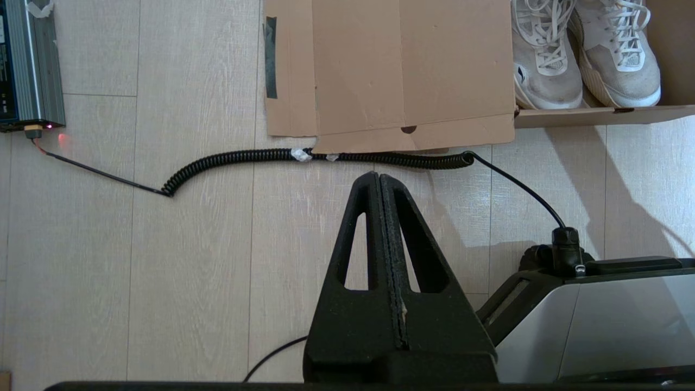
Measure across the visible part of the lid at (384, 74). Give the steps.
Real size ≈ 39.5 cm
Edge pixels: (266, 77), (512, 71)
Size in the image = √((512 − 266)² + (77 − 71)²) = 246 px
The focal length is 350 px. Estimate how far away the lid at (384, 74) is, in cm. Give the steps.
Depth = focal length × real size / size in the image = 350 × 39.5 / 246 = 56.2 cm
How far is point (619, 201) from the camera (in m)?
0.62
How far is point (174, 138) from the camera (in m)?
0.61
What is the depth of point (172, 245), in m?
0.61
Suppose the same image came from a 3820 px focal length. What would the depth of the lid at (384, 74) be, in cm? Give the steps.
Depth = focal length × real size / size in the image = 3820 × 39.5 / 246 = 613.4 cm
